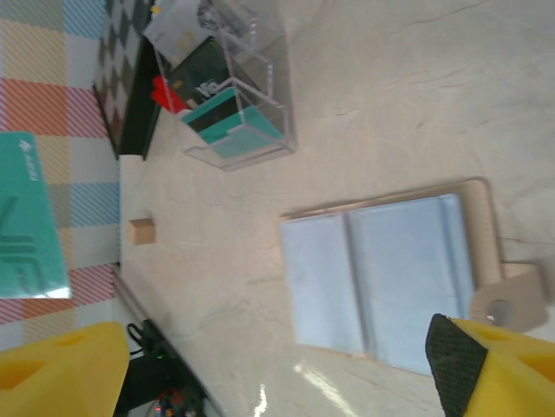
Question: Is the gap between the fingertips and the teal credit card near 33,273 smaller than 30 centimeters? Reply YES or NO.
Answer: YES.

